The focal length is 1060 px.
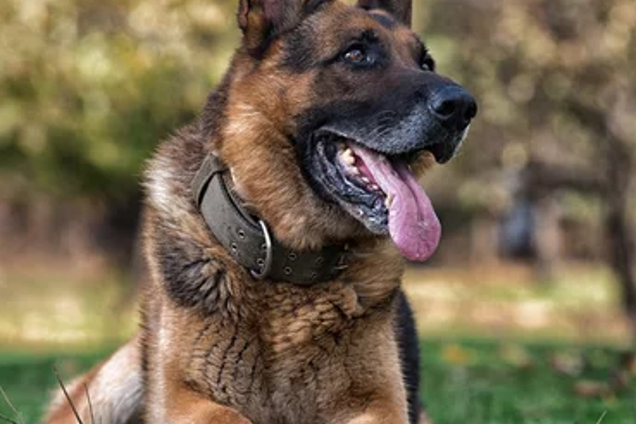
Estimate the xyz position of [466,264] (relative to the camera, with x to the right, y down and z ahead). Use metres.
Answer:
(6.10, 2.16, 43.80)

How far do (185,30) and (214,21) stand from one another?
105 inches

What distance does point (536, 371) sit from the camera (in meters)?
10.8

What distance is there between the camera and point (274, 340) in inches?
172

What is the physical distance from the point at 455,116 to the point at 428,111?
0.12 metres

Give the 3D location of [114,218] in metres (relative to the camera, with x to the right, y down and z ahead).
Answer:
(-5.46, 0.16, 28.54)

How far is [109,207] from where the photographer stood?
28.4 meters

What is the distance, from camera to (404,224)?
451 cm

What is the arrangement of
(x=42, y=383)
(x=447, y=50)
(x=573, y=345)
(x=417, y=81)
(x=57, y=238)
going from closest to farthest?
(x=417, y=81), (x=42, y=383), (x=573, y=345), (x=447, y=50), (x=57, y=238)

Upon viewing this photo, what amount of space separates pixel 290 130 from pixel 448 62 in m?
17.1

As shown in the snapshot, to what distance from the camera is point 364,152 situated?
4.72 meters

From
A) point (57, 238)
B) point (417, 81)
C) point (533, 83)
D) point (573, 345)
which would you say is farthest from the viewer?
point (57, 238)

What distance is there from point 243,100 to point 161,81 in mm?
15680

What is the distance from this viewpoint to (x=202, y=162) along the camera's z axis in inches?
192

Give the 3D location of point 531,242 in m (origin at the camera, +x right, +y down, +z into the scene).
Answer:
(9.13, 1.29, 45.52)

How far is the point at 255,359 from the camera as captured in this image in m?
4.42

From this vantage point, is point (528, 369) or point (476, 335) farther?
point (476, 335)

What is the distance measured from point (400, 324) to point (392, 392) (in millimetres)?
653

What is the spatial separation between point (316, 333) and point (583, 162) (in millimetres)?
21437

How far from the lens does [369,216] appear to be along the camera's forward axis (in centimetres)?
459

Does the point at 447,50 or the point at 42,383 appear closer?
the point at 42,383

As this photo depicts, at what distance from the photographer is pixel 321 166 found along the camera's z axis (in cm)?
474

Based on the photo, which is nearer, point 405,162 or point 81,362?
point 405,162
